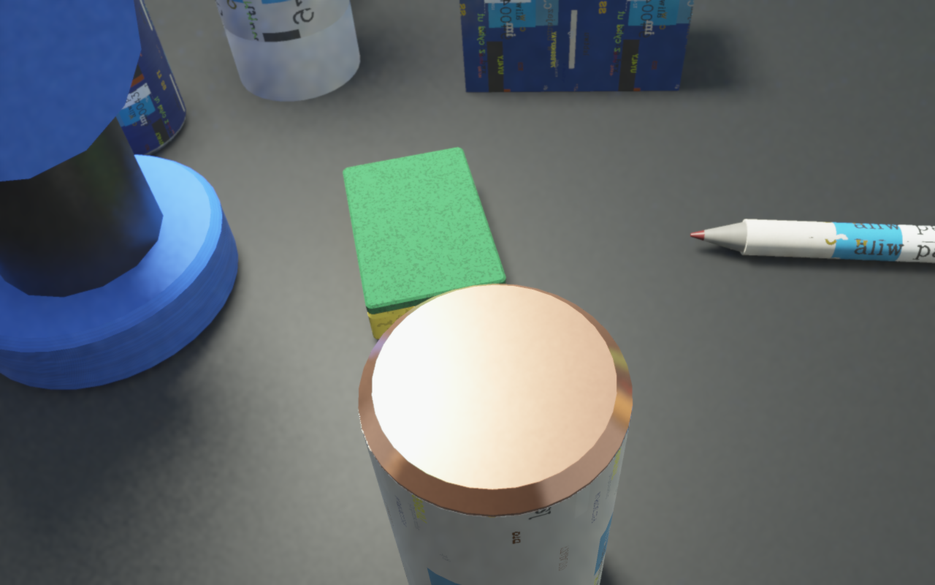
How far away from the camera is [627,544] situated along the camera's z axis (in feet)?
0.931

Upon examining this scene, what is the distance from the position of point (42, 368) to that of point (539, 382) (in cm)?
24.0

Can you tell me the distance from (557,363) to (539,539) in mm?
41

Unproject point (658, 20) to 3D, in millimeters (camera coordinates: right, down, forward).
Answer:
(103, -147, 425)

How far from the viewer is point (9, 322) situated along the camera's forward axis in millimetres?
324

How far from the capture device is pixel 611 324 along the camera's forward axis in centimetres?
35.0

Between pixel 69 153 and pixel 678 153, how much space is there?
293mm

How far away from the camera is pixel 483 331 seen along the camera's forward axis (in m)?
0.196

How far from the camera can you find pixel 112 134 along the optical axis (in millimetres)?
313

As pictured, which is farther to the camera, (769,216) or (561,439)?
(769,216)

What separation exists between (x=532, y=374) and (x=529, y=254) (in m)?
0.197

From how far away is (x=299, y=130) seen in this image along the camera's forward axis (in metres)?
0.455

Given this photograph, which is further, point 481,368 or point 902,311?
point 902,311

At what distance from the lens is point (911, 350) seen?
331 mm

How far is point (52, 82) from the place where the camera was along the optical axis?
259mm

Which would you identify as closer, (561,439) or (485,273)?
(561,439)

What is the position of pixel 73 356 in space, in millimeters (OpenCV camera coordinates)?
(-161, 26, 322)
